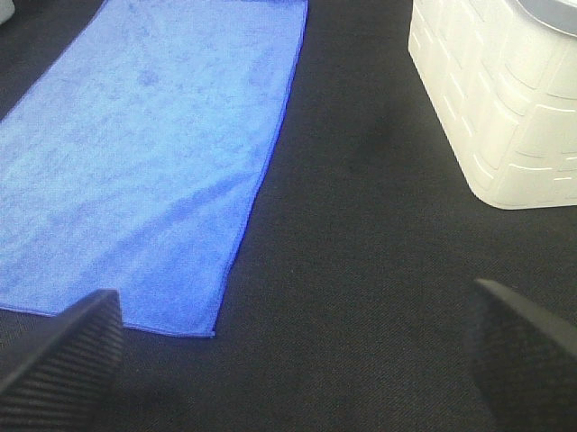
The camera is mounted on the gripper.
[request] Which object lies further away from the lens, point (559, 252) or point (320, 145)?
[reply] point (320, 145)
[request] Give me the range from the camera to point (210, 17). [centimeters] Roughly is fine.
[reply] roughly 67 cm
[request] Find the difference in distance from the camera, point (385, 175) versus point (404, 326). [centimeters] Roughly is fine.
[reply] roughly 10 cm
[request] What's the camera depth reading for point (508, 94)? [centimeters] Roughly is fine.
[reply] roughly 36 cm
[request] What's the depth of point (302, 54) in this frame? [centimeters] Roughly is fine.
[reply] roughly 62 cm
